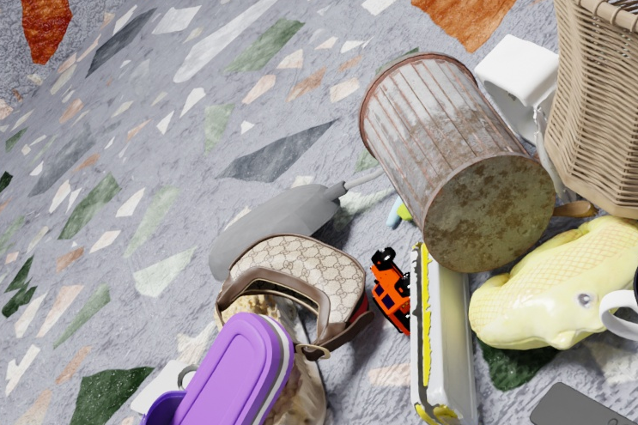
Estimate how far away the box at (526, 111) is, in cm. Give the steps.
Edge pixels: (484, 57), (577, 199)
True span ≈ 16.5 cm
Apparent span = √((577 − 484)² + (199 − 57)²) = 170 px
Focal length ≈ 790 px
Depth = focal length × true span ÷ apparent span = 790 × 16.5 ÷ 170 = 76.7 cm
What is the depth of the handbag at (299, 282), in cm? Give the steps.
Edge pixels: (231, 265), (370, 323)
True span ≈ 15.3 cm
Apparent span = √((370 − 231)² + (323 − 265)²) = 151 px
Depth = focal length × true span ÷ apparent span = 790 × 15.3 ÷ 151 = 80.0 cm
